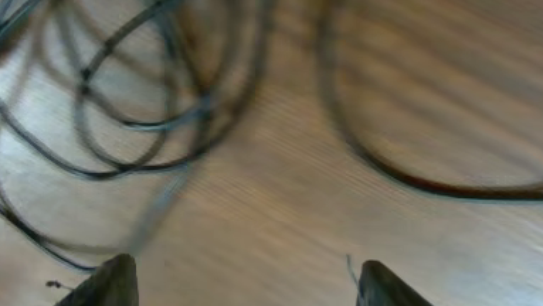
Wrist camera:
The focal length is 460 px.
(1) Depth estimate for the surface at (x=289, y=156), please. A rough figure will do.
Solution: roughly 19 cm
(2) Let me know the depth of the surface at (x=498, y=67). A rough figure will do.
Solution: roughly 16 cm
(3) The surface at (x=498, y=67) is how far from the surface at (x=289, y=156)? A rough figure will do.
Solution: roughly 8 cm
(4) Can you tell how far the surface at (x=288, y=167) is from the camera? A rough figure will do.
Solution: roughly 19 cm
(5) how much further is the surface at (x=17, y=109) than the surface at (x=475, y=132) from the cam
A rough figure will do.
Solution: roughly 5 cm
(6) Report the depth value at the surface at (x=30, y=210). A rough figure will do.
Solution: roughly 24 cm
(7) the depth at the surface at (x=23, y=139)? A rough figure will do.
Solution: roughly 23 cm
(8) Please estimate how far the surface at (x=30, y=210) lies from the surface at (x=288, y=167). A rough figure will do.
Solution: roughly 14 cm
